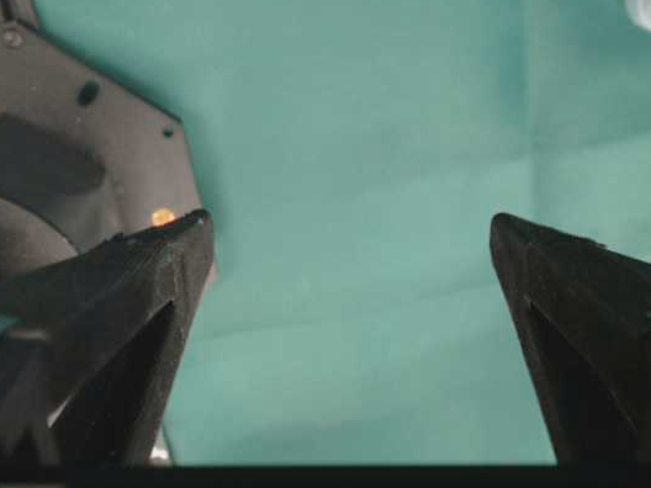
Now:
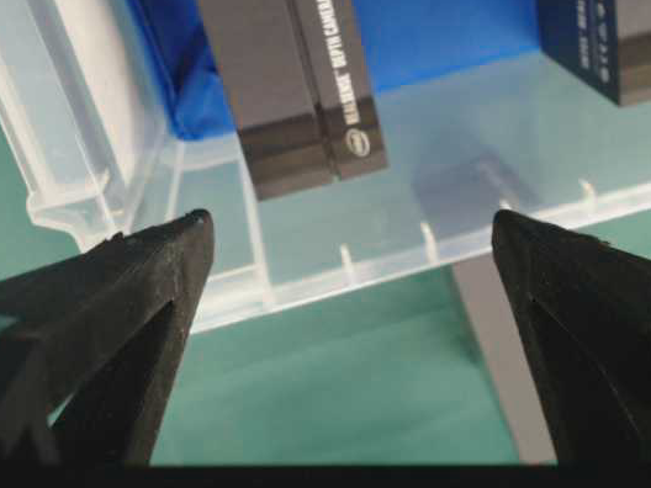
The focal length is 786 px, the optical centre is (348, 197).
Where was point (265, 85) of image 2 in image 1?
out of view
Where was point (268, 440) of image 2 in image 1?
hidden
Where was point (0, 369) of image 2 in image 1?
on the gripper
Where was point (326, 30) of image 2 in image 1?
out of view
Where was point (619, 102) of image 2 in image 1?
out of view
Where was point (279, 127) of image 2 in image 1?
out of view
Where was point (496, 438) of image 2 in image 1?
out of view
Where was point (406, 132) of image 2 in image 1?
out of view
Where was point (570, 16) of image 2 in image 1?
out of view
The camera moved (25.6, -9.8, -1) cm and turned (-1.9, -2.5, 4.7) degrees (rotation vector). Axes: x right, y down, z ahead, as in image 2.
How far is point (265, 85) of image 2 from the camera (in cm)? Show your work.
Match in image 1: out of view, so can't triangulate
Depth by eye ~ 29.5 cm
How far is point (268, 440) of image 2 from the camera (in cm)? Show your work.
Match in image 1: hidden, so can't triangulate
Depth by eye ~ 50.7 cm
